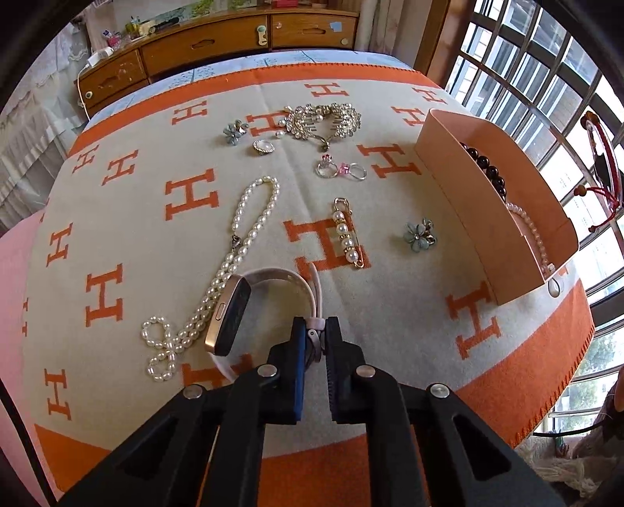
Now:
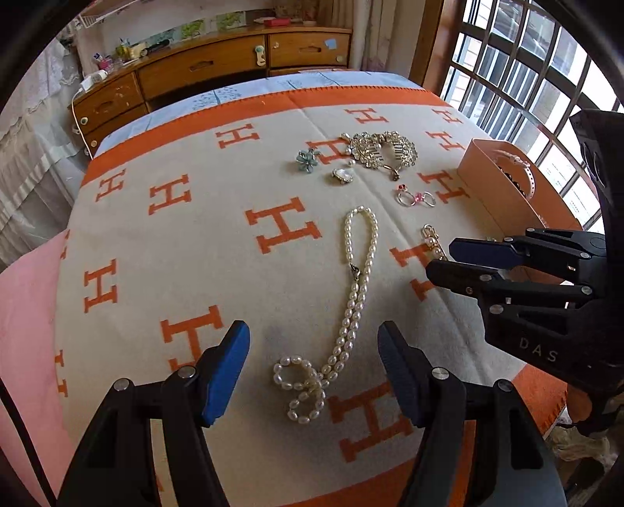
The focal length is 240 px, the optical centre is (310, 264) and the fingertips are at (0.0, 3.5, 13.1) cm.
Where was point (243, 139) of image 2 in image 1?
[193, 116]
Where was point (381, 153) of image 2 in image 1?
[317, 123]
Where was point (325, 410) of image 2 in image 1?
[178, 374]
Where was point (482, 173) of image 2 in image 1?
[438, 148]
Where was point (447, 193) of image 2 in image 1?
[389, 167]
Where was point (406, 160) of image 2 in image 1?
[344, 131]
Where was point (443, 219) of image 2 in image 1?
[370, 194]
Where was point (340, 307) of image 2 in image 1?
[210, 276]
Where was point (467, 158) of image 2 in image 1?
[424, 131]
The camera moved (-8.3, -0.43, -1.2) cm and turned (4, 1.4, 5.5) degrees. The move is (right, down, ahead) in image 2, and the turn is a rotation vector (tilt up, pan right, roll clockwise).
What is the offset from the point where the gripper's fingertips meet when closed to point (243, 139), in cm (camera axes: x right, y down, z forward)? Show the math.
Match in image 1: (193, 116)
Lens distortion: too large to triangulate
Depth ~ 23.6 cm
Right of the camera ~ -7.5 cm
Down from the camera ~ -14.0 cm
From the fingertips = (right, down, depth) - fingertips = (-7.5, -14.0, 23.6) - (0.0, 3.5, 13.1) = (-7.5, -17.5, 10.5) cm
Between the fingers? no
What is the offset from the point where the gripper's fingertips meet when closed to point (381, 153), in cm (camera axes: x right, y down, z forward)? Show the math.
Match in image 1: (317, 123)
Lens distortion: too large to triangulate
Depth ~ 23.0 cm
Right of the camera ~ 7.6 cm
Down from the camera ~ -12.0 cm
From the fingertips = (right, down, depth) - fingertips = (7.6, -12.0, 23.0) - (0.0, 3.5, 13.1) = (7.6, -15.5, 9.9) cm
Between the fingers? no
